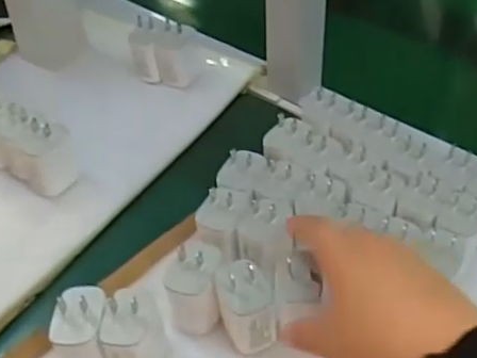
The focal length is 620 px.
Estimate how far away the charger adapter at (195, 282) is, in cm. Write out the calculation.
Edges: (194, 240), (190, 334)
Real size ≈ 6.2 cm
Apparent size = √((194 − 190)² + (334 − 240)²) = 94 px
Distance from the camera = focal length × real size ÷ apparent size = 620 × 6.2 ÷ 94 = 40.9 cm
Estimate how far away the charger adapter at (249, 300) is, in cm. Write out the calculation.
Edges: (238, 259), (255, 353)
Real size ≈ 6.1 cm
Apparent size = √((255 − 238)² + (353 − 259)²) = 96 px
Distance from the camera = focal length × real size ÷ apparent size = 620 × 6.1 ÷ 96 = 39.4 cm
